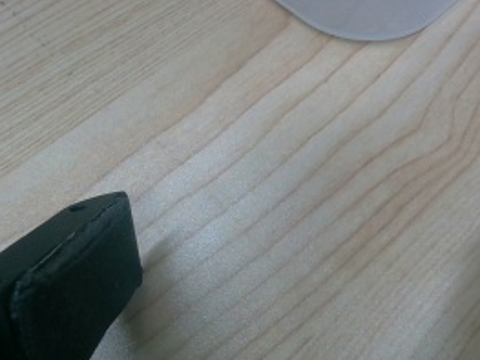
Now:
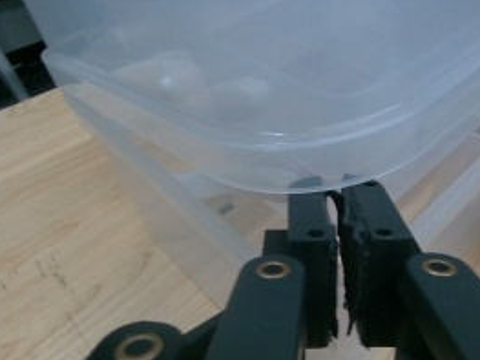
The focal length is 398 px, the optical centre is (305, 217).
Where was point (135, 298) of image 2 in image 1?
out of view
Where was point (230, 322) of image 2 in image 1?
on the gripper
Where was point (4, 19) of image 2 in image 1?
out of view
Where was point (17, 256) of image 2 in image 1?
out of view
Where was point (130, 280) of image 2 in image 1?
out of view
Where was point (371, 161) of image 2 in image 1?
out of view
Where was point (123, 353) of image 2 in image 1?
on the gripper
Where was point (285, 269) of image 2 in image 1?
on the gripper
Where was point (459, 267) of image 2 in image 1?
on the gripper
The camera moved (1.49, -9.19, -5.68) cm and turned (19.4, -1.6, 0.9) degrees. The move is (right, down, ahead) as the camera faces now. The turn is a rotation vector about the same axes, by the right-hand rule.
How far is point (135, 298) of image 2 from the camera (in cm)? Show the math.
Match in image 1: out of view, so can't triangulate
Depth by eye ~ 22.5 cm
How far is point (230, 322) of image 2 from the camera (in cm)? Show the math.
Match in image 1: it moves with the camera, so can't triangulate
Depth by eye ~ 6.2 cm
